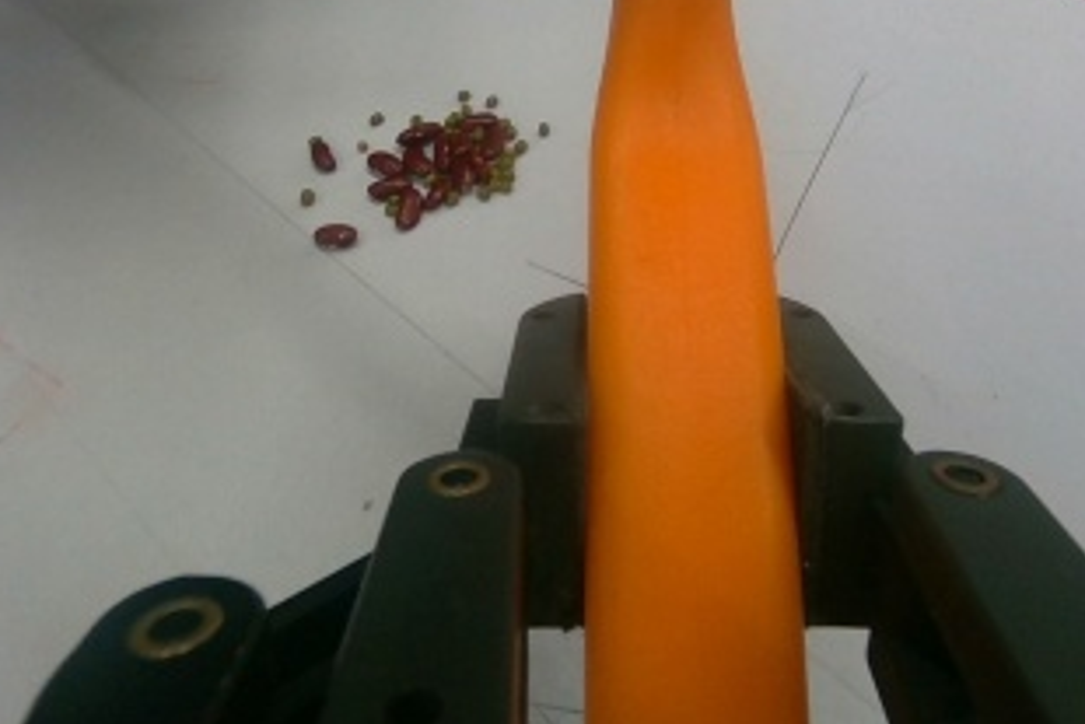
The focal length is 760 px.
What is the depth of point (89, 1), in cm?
34.1
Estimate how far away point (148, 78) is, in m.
0.310
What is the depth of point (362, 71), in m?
0.309
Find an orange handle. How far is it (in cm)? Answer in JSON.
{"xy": [694, 620], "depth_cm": 7.4}
